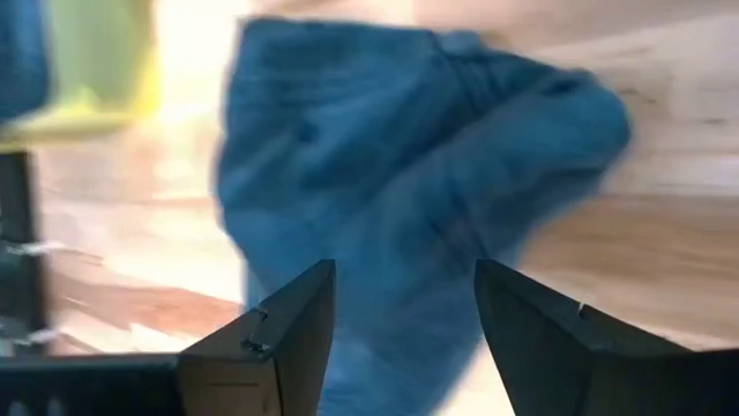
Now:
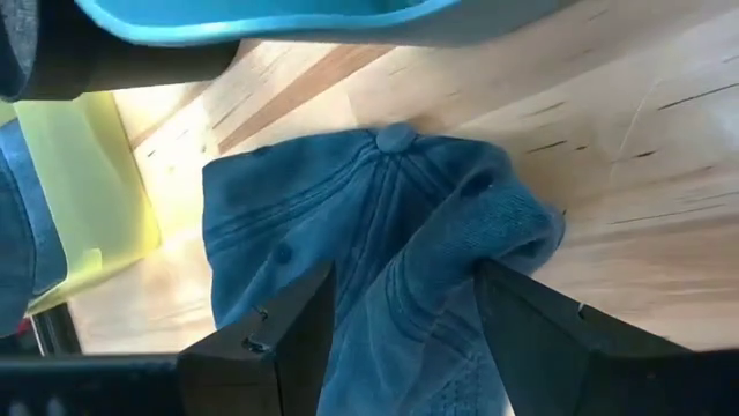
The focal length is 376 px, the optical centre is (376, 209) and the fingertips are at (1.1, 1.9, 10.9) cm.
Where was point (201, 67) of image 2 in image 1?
out of view
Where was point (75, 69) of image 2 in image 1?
out of view
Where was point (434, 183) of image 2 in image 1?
[488, 99]
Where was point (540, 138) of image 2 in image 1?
[611, 81]
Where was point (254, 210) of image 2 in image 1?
[287, 82]
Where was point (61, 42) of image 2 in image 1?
out of view
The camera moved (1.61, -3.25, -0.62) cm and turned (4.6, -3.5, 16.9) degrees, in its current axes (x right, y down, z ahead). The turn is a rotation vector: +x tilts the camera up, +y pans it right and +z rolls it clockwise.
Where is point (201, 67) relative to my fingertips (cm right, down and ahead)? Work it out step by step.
Match in image 1: out of view, so can't triangulate
Depth by eye ≈ 21.6 cm
Right of the camera ≈ -10.2 cm
Down from the camera ≈ -8.2 cm
Offset = (right, down, depth) − fingertips = (-10.2, -8.2, 21.6) − (1.1, 1.9, 10.9) = (-11.3, -10.1, 10.7) cm
Would the fingertips close on that exact spot? no
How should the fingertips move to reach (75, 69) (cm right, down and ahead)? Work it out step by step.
Match in image 1: out of view, so can't triangulate
Depth by eye ≈ 16.0 cm
Right of the camera ≈ -13.0 cm
Down from the camera ≈ -6.0 cm
Offset = (right, down, depth) − fingertips = (-13.0, -6.0, 16.0) − (1.1, 1.9, 10.9) = (-14.1, -7.9, 5.1) cm
Would the fingertips close on that exact spot? no
